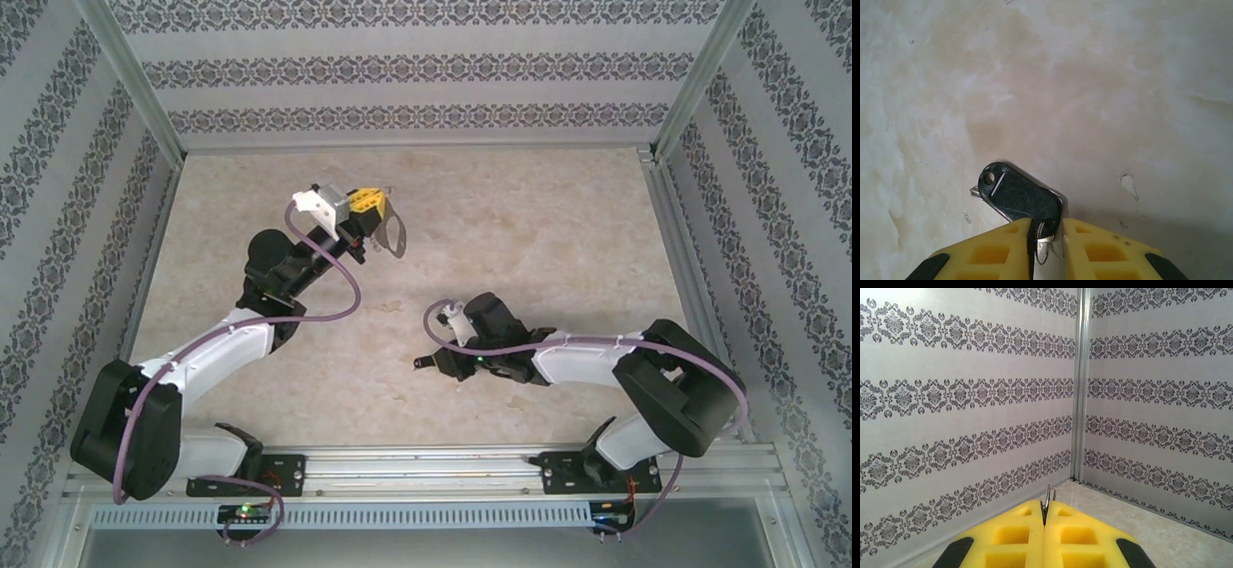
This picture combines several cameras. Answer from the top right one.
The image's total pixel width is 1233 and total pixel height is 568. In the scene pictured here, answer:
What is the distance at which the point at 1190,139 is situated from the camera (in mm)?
91

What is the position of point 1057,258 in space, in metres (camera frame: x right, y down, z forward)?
(0.005, 0.053, 0.102)

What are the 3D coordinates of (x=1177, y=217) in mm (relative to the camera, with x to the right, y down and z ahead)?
(51, 30, 88)

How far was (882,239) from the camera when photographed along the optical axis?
0.470 feet

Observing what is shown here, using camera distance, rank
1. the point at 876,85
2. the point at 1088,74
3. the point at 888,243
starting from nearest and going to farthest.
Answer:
the point at 1088,74 → the point at 888,243 → the point at 876,85

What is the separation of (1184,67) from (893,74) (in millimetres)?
189

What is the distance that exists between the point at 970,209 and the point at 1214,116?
12.1cm

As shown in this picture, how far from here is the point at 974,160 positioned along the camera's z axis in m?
0.128

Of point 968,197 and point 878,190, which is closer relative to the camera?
point 968,197

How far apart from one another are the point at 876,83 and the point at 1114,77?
177mm

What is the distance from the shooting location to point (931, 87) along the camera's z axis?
15.3cm

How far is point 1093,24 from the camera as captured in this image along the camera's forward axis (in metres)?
0.117

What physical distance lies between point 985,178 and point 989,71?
6.3cm

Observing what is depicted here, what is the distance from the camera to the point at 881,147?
160 millimetres

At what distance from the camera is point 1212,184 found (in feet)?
0.280

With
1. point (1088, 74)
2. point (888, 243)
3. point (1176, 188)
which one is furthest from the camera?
point (888, 243)

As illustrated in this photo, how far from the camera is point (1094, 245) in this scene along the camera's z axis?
70 millimetres

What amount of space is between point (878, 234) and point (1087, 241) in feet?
0.475

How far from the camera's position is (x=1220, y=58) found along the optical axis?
3.65 inches

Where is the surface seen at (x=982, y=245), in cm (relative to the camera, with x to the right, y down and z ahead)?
(-2.0, 3.2, 7.0)

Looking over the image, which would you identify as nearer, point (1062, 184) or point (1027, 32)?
point (1062, 184)

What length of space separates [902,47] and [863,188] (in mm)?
107

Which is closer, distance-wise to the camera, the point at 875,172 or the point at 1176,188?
the point at 1176,188
